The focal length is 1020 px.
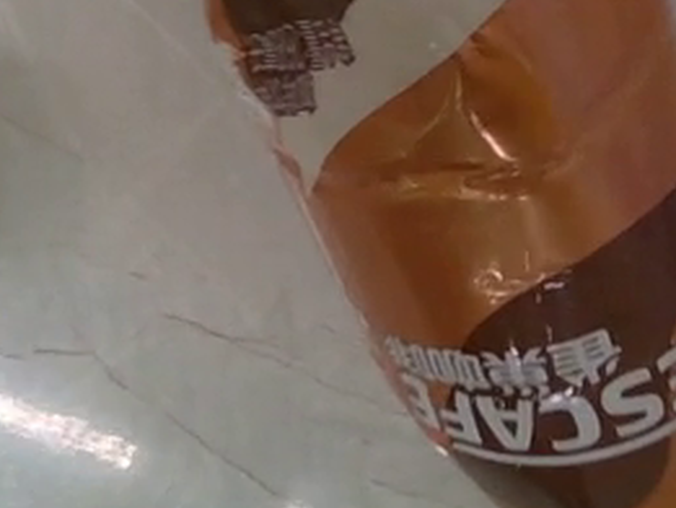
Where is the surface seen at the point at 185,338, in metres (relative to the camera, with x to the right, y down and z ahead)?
(-0.028, 0.015, 0.187)

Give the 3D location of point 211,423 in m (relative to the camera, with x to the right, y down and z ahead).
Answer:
(-0.023, 0.031, 0.193)

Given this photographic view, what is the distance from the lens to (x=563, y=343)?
0.417 ft

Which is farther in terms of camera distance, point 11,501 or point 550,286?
point 11,501

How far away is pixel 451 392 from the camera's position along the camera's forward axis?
140mm

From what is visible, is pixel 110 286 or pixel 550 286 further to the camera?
pixel 110 286

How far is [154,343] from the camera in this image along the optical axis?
0.187 m

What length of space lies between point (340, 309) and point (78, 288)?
1.84 inches

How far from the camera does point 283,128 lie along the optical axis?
0.419 feet

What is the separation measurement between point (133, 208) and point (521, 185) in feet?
0.273

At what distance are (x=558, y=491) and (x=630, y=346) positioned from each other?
2.7 centimetres

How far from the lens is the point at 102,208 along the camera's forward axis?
17.8 cm

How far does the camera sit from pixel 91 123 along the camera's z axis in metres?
0.172

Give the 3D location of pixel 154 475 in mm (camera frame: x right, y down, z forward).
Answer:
(-34, 41, 196)

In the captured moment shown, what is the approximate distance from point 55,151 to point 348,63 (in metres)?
0.077

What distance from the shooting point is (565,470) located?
0.140m

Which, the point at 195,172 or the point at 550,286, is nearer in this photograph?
the point at 550,286

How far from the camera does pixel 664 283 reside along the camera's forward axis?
12.7 cm

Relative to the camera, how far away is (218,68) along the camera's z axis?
0.171m
